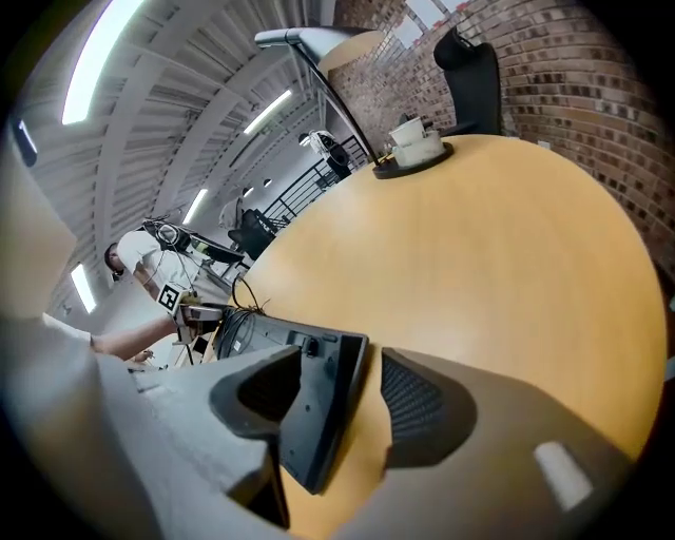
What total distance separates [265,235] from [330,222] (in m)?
1.95

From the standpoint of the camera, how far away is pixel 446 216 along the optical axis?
157 mm

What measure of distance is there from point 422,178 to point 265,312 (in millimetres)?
389

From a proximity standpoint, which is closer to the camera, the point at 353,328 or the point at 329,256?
the point at 353,328

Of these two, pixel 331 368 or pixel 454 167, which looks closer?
pixel 331 368

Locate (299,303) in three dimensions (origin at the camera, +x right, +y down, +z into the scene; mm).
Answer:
(-61, 53, 235)

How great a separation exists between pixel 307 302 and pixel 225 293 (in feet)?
3.85

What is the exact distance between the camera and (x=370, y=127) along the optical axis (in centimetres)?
277.7

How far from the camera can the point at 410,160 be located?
0.28 meters

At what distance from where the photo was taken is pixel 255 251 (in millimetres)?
2047

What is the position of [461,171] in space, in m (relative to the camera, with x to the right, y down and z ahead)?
(0.189, -0.150, 0.188)

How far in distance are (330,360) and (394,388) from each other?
52 millimetres

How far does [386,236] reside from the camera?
0.672 ft

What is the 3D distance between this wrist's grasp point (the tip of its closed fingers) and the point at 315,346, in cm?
2.4

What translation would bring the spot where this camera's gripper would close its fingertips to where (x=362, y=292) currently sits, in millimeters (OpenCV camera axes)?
(32, -27, 62)

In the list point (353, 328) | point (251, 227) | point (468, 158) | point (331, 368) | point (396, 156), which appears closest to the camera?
point (331, 368)

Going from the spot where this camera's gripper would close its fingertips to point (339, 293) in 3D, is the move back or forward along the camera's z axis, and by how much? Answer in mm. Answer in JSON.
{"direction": "forward", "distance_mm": 85}

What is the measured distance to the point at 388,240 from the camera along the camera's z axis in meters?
0.20

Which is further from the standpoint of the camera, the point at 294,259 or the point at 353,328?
the point at 294,259

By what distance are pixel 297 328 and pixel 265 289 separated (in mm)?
269

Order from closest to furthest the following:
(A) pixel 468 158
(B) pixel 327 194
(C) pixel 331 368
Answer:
(C) pixel 331 368, (A) pixel 468 158, (B) pixel 327 194

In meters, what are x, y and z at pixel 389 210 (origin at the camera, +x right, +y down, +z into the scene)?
(0.083, -0.095, 0.245)

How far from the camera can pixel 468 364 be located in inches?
2.78

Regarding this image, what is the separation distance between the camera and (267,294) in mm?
343

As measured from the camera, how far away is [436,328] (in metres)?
0.10

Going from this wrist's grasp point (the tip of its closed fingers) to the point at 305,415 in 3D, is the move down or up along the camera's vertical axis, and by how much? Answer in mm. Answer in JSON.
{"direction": "down", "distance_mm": 53}

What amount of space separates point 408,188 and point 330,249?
0.588 feet
